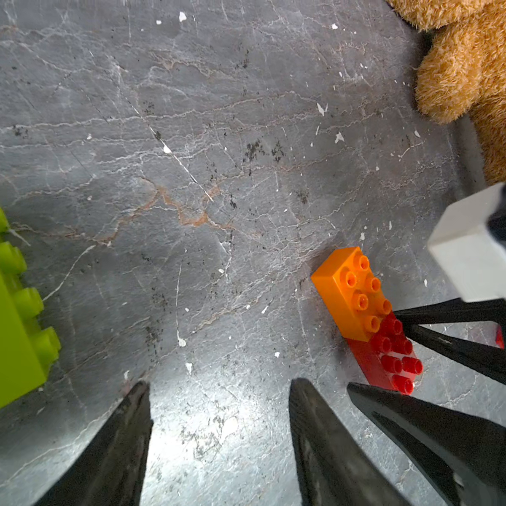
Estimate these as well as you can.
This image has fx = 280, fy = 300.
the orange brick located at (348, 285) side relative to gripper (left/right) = right
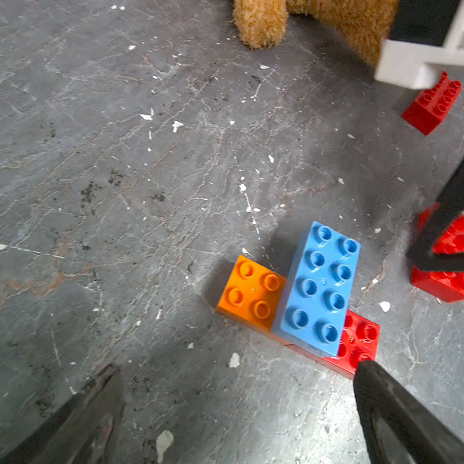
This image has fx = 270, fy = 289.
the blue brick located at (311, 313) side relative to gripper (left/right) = right
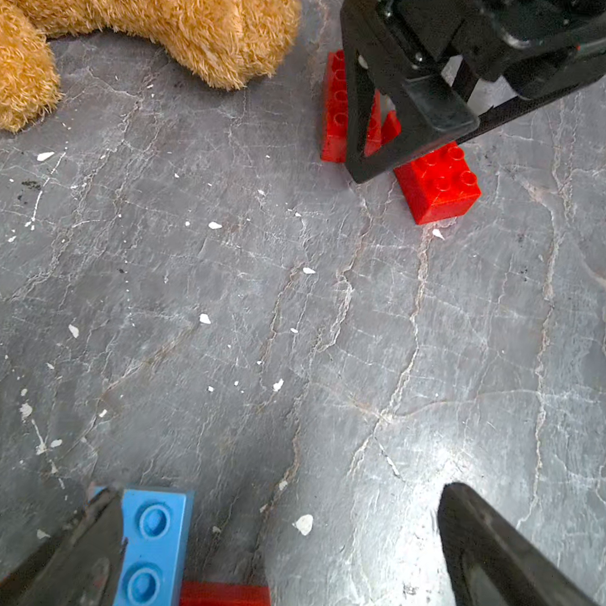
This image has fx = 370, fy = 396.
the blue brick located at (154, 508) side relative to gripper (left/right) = left
